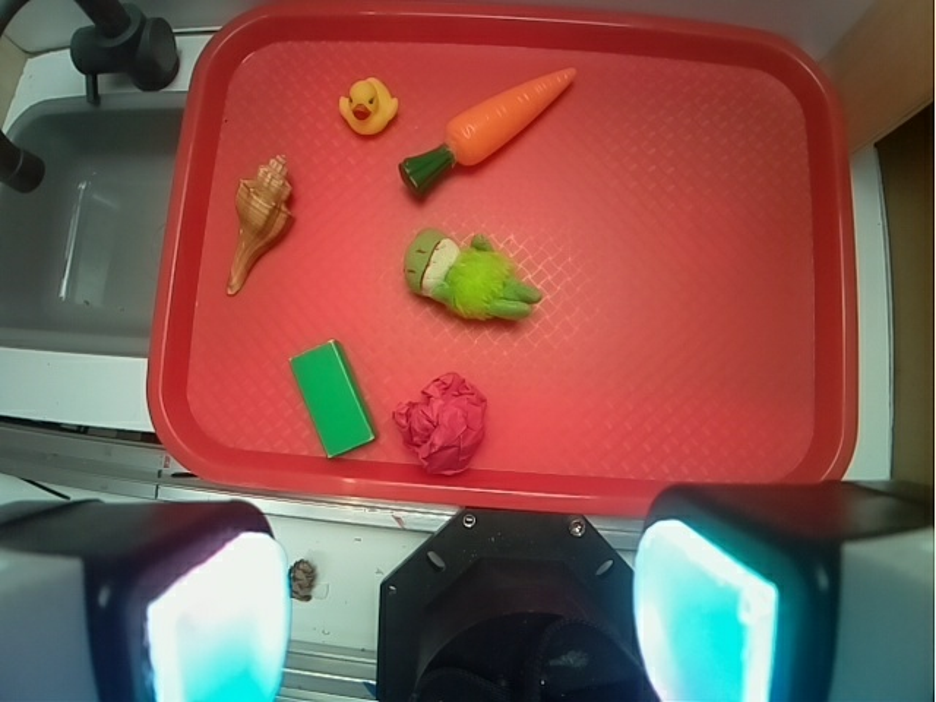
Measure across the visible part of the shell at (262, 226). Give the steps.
Physical size ≈ 2.7 cm
Edges: (239, 224), (285, 228)
Size in pixels = √((285 − 239)² + (228 − 224)²) = 46 px
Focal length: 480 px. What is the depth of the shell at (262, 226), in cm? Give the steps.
Depth = focal length × physical size ÷ size in pixels = 480 × 2.7 ÷ 46 = 28.2 cm
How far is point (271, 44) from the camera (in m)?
0.309
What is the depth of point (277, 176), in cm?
27.9
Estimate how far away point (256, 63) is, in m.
0.309
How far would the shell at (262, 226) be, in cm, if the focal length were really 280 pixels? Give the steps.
Depth = focal length × physical size ÷ size in pixels = 280 × 2.7 ÷ 46 = 16.4 cm
